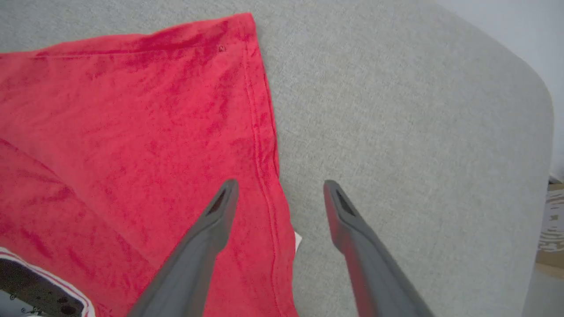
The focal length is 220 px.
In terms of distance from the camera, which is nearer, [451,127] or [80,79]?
[80,79]

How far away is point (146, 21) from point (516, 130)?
437 millimetres

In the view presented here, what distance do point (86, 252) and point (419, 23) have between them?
42.3cm

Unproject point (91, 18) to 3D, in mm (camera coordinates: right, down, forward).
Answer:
(-177, -131, 194)

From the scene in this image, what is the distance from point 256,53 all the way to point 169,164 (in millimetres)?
129

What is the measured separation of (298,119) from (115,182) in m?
0.17

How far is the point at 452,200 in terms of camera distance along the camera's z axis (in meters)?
0.22

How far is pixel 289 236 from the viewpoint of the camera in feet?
0.62

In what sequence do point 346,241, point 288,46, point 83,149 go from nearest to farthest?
point 346,241 → point 83,149 → point 288,46

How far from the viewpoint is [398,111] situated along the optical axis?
225mm

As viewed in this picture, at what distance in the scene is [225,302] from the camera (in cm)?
17.7

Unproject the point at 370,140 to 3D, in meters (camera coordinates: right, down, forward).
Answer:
(0.089, -0.017, 0.214)

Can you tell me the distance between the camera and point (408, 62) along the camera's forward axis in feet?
0.79

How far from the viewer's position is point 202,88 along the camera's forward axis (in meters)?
0.19

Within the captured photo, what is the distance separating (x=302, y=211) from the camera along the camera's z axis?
19.6 centimetres

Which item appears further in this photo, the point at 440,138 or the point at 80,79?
the point at 440,138

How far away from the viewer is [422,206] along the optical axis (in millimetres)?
214

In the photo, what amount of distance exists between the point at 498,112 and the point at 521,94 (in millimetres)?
66

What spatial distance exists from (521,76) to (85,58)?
0.51 metres

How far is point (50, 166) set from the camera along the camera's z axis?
0.561 feet

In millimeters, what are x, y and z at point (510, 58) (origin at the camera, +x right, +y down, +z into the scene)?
(321, -139, 284)

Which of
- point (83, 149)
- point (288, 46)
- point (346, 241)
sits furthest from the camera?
point (288, 46)
